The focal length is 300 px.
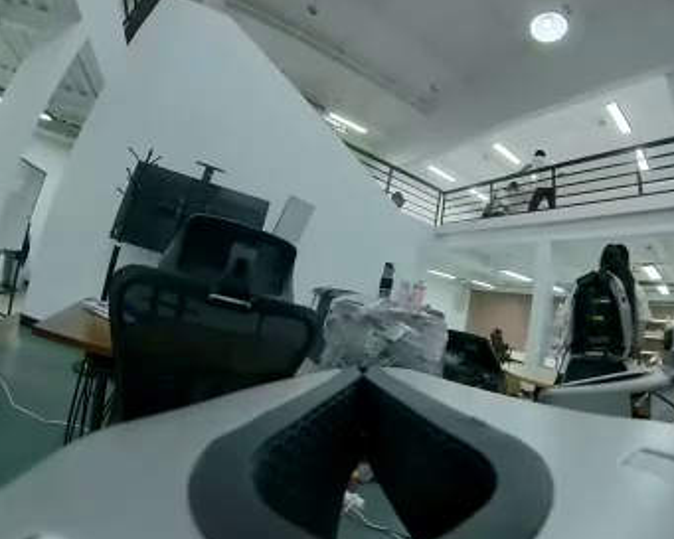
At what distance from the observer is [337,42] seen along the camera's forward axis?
5.14m

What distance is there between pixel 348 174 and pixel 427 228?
119.89 inches

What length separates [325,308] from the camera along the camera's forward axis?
8.046ft

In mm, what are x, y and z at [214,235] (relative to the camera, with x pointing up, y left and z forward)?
(74, 289, 677)

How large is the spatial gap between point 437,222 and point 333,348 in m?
5.16

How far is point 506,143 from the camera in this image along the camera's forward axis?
6283 mm

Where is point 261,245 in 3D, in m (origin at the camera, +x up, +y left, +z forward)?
(0.054, 0.179, 0.699)

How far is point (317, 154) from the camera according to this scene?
10.037 feet

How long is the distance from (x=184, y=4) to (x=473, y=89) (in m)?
5.71

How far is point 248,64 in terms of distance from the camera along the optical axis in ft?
8.65

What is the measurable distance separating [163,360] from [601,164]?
20.055ft

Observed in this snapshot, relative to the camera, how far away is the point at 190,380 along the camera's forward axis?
2.272 feet

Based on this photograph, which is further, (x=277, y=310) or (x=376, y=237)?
(x=376, y=237)

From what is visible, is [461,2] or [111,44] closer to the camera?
[111,44]

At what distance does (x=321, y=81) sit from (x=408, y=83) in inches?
85.60

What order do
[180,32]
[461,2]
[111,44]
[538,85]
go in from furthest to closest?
[538,85]
[461,2]
[180,32]
[111,44]

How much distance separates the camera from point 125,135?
2189 millimetres

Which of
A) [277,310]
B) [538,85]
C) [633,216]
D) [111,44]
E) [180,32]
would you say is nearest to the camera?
[277,310]

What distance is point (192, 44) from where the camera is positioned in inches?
92.56

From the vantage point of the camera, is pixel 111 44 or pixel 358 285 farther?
pixel 358 285

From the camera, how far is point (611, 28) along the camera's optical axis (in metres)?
2.60

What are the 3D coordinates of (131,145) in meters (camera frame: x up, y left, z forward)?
(1.030, 1.838, 2.220)

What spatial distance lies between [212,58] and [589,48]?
19.276ft
